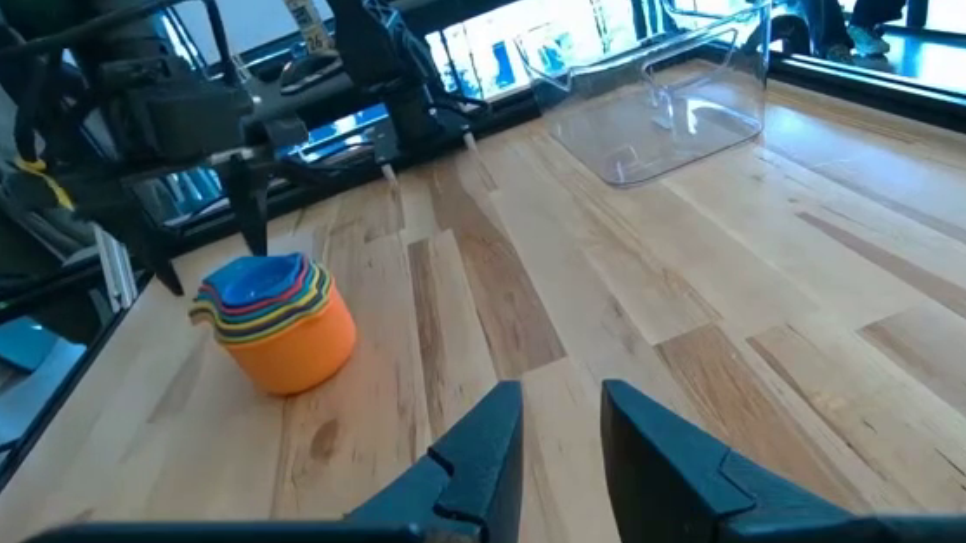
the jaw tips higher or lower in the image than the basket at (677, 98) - Lower.
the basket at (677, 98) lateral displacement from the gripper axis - Right 11.9 centimeters.
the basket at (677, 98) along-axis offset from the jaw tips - 38.5 centimeters.
